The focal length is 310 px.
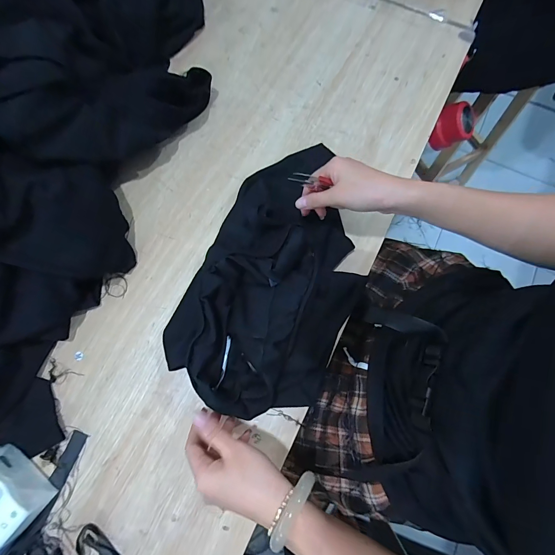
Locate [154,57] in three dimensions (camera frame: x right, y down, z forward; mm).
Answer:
(-202, -361, 515)

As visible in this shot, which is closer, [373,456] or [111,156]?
[373,456]

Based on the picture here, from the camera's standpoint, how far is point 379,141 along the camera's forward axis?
1.674ft

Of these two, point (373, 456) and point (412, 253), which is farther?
point (412, 253)

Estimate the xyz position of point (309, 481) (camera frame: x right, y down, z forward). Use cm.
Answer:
(3.1, 19.5, 29.8)

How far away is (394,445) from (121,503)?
12.73 inches

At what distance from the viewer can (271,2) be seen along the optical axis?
59.5cm

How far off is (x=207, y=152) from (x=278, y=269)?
24.2cm

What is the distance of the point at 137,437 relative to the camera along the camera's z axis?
0.390m

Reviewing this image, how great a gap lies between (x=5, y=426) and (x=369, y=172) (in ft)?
1.735

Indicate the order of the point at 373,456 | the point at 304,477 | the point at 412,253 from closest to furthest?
the point at 304,477 → the point at 373,456 → the point at 412,253

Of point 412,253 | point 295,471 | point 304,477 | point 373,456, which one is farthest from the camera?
point 412,253

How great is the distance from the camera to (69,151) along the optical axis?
0.398m

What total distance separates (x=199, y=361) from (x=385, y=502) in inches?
10.27

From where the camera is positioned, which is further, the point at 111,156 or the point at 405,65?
the point at 405,65

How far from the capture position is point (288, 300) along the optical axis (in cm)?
40.5

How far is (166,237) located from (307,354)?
0.866ft

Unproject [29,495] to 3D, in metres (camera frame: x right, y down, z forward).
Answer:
(-0.271, 0.238, 0.341)

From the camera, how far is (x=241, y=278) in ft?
1.317

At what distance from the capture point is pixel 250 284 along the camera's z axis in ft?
1.324

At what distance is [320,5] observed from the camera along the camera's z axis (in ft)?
1.946

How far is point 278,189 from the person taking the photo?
440 millimetres

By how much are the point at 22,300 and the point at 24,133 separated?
19.8 centimetres
